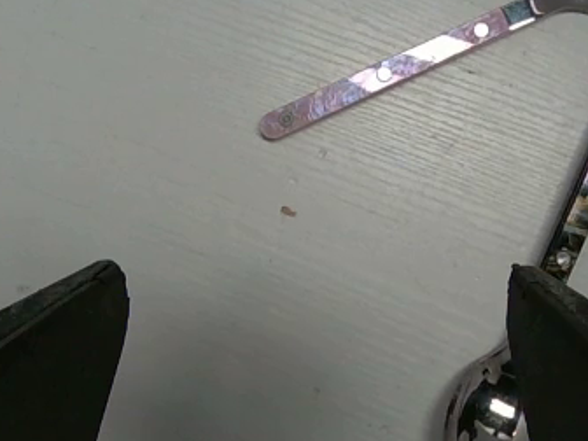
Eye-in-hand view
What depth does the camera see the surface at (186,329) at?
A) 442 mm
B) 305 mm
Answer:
B)
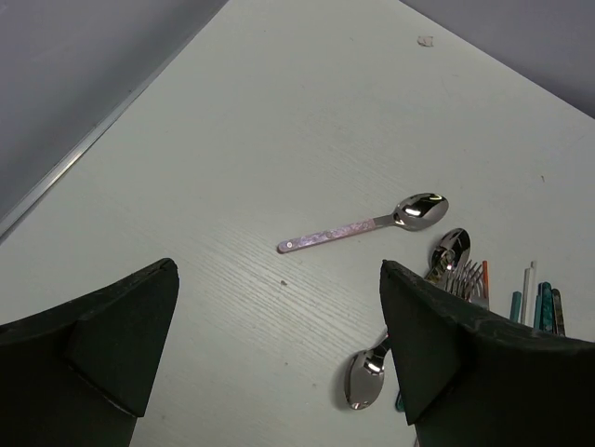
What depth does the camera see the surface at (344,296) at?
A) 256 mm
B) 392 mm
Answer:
B)
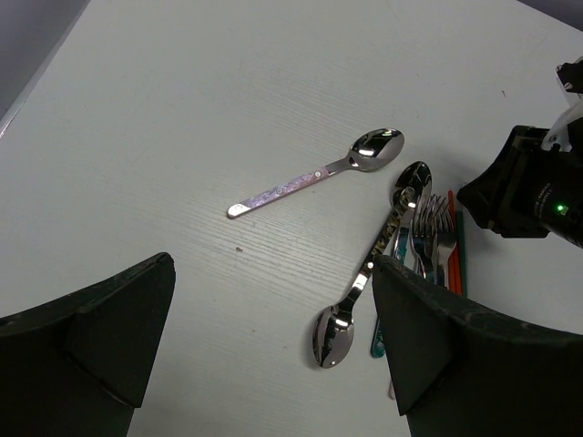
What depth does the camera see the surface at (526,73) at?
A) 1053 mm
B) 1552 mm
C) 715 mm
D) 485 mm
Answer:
D)
